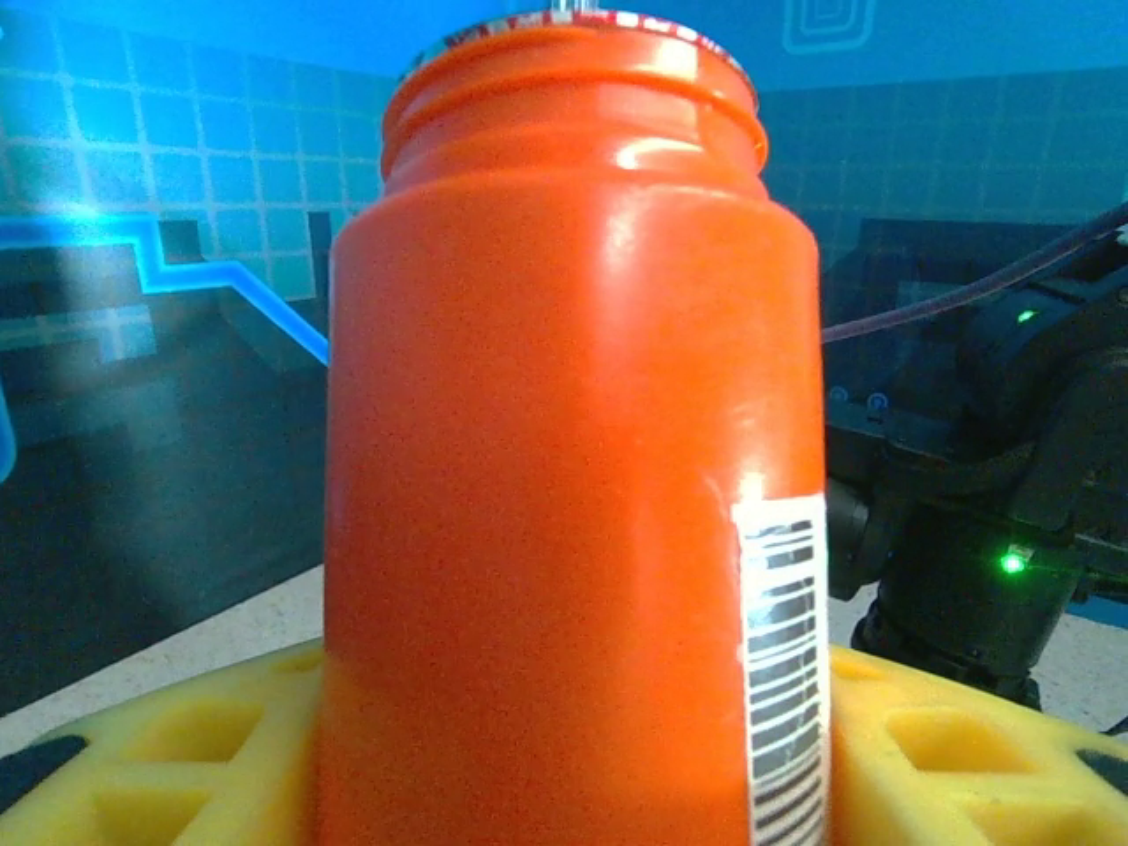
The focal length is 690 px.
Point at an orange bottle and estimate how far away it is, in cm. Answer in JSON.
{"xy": [577, 559], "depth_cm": 5.1}
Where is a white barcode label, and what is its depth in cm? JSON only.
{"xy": [785, 529], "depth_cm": 5.7}
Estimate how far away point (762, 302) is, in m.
0.058
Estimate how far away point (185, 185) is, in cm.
45.2
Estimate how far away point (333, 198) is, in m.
0.547
